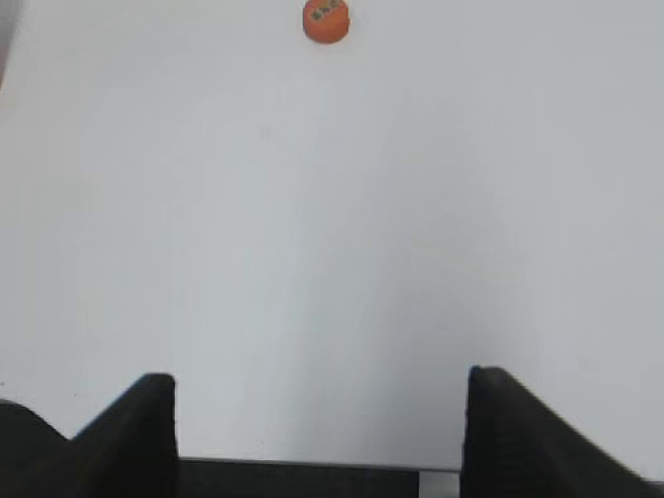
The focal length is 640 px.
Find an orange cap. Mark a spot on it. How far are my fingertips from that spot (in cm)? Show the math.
Where the fingertips would meet: at (324, 420), depth ≈ 12.1 cm
Orange cap: at (322, 16), depth ≈ 38.4 cm
Ahead = object depth − fingertip depth = 38.4 − 12.1 = 26.3 cm
Right of the fingertips ≈ -0.3 cm
Down from the fingertips ≈ -18.7 cm
Distance = √(ahead² + right² + down²) = √(26.3² + (-0.3)² + (-18.7)²) = 32.3 cm
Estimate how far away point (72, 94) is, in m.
0.380
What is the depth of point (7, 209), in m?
0.357
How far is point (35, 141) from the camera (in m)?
0.370
